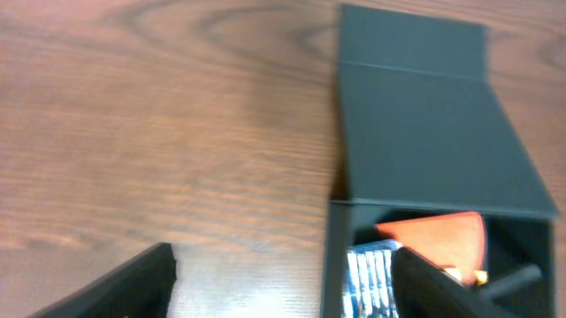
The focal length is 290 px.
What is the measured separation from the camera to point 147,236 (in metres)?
0.298

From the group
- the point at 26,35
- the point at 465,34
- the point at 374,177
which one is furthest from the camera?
the point at 465,34

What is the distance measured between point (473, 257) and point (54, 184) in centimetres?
42.3

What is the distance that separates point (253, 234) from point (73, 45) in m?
0.285

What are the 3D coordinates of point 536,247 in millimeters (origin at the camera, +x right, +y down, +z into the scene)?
(242, 85, 274)

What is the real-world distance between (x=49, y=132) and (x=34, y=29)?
0.116 meters

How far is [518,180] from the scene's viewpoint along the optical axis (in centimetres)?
27.6

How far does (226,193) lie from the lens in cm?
31.2

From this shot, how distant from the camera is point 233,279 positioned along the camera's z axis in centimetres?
30.3

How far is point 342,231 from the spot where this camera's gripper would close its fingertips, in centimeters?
17.5

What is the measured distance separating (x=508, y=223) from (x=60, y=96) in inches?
19.73

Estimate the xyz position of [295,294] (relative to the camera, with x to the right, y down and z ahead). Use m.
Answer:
(0.011, 0.145, 0.308)

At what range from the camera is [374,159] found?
266 millimetres

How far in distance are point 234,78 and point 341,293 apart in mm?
246

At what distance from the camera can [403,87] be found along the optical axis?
331mm

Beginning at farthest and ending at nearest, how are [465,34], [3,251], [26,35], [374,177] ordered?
[465,34] > [26,35] > [3,251] > [374,177]

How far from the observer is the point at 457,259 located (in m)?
0.276

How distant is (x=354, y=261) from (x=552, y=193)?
27.5cm

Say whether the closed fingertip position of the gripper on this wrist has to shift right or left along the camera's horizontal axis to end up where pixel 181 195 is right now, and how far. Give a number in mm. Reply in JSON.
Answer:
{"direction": "left", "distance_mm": 109}

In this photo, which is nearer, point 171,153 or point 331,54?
point 171,153

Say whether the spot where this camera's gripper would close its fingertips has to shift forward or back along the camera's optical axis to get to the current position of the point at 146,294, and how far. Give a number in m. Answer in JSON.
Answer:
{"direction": "back", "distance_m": 0.017}

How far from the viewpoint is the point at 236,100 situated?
0.324 meters

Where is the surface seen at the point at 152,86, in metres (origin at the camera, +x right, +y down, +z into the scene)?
(-0.146, -0.081, 0.316)

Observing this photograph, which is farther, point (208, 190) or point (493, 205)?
point (208, 190)

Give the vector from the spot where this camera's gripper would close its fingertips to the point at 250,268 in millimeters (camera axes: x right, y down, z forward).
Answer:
(-36, 82, 211)

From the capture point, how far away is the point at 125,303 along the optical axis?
6.8cm

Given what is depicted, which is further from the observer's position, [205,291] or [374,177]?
[205,291]
